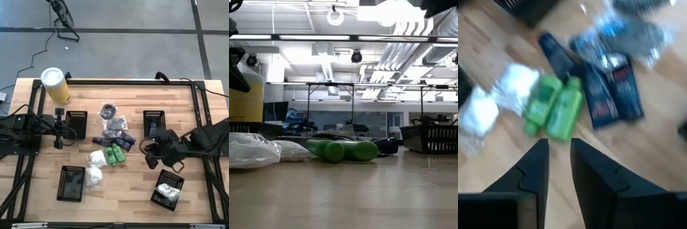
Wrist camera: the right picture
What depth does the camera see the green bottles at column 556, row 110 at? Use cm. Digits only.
33.2
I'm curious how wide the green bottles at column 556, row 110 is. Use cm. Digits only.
4.0
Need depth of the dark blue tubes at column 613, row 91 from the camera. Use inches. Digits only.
12.3
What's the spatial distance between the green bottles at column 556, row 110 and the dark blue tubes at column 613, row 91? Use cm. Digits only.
8.8
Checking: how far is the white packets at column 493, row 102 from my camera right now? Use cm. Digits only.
38.7
